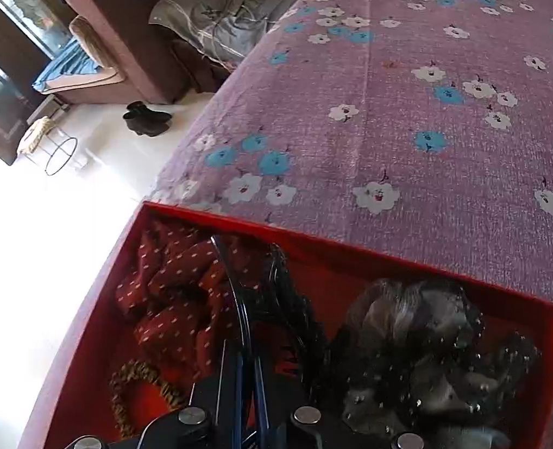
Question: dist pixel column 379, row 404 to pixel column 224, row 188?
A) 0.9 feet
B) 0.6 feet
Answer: B)

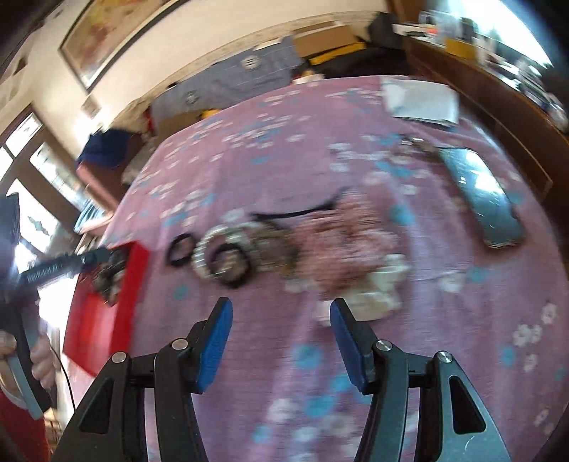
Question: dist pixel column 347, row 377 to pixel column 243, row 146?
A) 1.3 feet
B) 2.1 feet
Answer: A)

